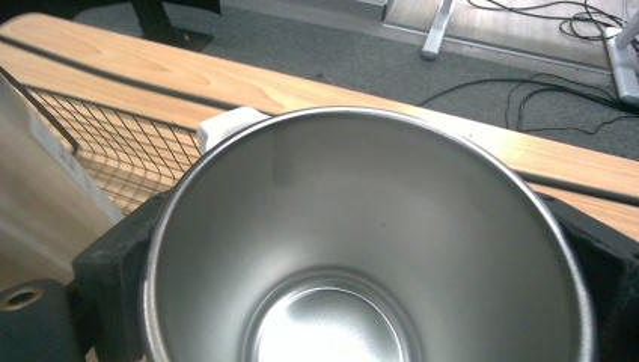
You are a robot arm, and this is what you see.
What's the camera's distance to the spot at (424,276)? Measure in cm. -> 9.7 cm
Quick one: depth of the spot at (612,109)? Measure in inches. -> 50.3 in
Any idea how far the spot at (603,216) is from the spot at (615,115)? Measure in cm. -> 139.9 cm
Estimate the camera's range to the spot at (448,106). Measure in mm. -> 1276 mm
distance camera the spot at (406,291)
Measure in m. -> 0.102 m
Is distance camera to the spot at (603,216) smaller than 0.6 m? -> yes
